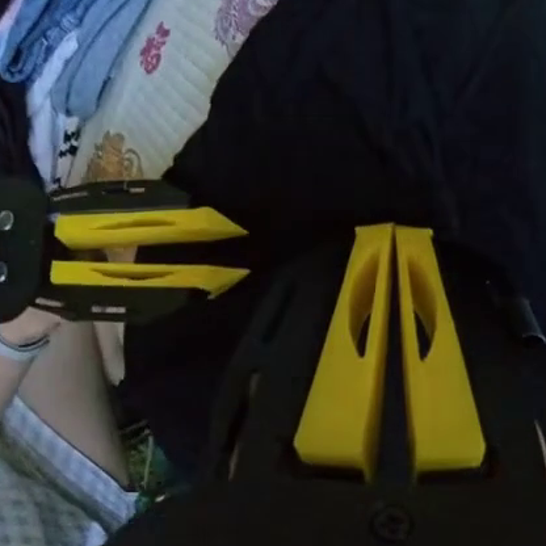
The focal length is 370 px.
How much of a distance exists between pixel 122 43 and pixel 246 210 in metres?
0.267

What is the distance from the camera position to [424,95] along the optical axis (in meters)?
0.152

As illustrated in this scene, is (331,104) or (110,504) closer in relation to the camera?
(331,104)

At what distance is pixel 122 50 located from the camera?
1.125 ft

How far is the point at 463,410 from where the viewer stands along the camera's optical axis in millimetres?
61

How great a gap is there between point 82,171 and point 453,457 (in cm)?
46.7

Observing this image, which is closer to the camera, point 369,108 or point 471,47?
point 471,47

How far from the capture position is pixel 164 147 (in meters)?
0.303

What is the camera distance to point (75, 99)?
375 millimetres

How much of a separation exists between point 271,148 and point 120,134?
224 mm

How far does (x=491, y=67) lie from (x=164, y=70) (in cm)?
27.5

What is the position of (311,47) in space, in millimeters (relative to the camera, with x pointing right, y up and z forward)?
(15, 127, 186)

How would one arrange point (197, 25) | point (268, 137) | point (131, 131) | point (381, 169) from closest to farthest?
point (381, 169) → point (268, 137) → point (197, 25) → point (131, 131)

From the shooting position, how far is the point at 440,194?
0.501ft

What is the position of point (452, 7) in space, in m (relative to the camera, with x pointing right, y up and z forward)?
(0.080, 0.132, 0.136)

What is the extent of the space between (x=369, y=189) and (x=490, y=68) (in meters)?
0.084

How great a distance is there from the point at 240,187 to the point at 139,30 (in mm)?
252

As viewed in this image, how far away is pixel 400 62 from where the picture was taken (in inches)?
6.18

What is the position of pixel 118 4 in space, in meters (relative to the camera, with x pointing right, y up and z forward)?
(-0.181, 0.262, 0.313)

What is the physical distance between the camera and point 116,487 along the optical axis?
0.405 metres

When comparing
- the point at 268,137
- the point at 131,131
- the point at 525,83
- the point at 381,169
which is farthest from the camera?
the point at 131,131

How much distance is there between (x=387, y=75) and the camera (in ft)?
0.531

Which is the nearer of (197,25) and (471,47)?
(471,47)
